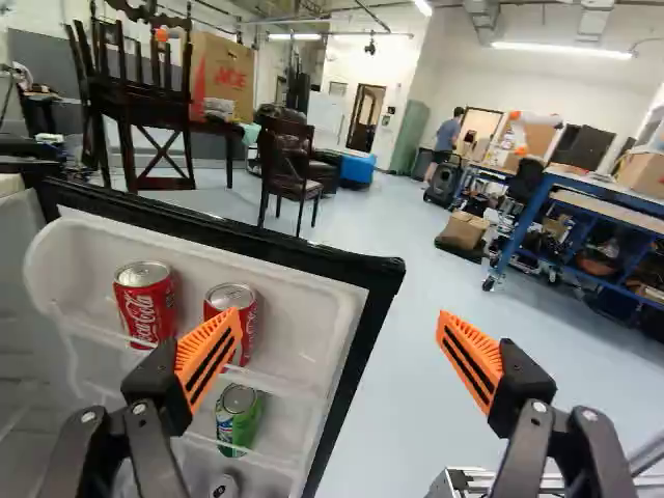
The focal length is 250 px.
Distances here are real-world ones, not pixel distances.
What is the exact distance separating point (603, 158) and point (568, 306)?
5604 millimetres

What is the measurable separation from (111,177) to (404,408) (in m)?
3.02

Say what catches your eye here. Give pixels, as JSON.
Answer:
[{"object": "green can", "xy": [240, 420]}]

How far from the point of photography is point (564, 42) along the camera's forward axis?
4.93m

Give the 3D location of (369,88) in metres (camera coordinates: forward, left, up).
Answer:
(6.971, -0.768, 4.797)

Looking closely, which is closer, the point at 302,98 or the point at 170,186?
the point at 170,186

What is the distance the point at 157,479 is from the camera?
0.08m

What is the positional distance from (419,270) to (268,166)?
1.54m

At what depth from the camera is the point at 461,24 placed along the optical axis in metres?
5.79

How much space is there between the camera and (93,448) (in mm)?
86

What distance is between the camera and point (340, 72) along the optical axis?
22.576 ft

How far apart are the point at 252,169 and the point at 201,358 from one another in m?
4.28

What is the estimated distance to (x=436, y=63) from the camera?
6252 mm

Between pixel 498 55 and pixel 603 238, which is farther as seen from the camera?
pixel 498 55

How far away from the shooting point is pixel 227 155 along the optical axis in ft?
9.50

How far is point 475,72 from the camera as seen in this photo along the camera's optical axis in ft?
19.61

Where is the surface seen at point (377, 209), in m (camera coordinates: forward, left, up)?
(3.641, -0.507, 0.725)

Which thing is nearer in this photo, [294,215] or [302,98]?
[294,215]
